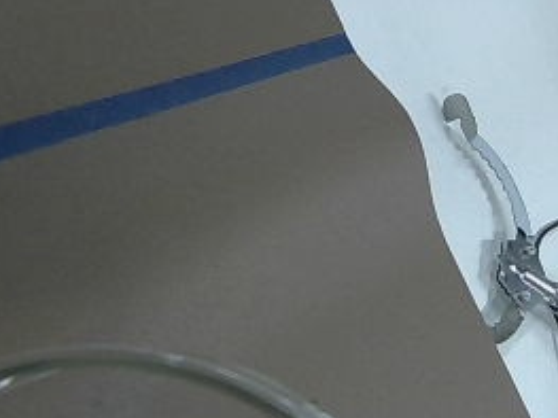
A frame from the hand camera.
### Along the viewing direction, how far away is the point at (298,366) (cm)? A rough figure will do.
around 35 cm

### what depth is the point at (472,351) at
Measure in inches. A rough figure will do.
around 17 in

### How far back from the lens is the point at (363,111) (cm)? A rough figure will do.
around 43 cm

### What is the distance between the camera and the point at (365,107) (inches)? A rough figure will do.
around 17 in

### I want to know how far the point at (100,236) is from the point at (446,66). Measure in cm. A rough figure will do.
around 43 cm

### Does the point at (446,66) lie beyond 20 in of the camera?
yes

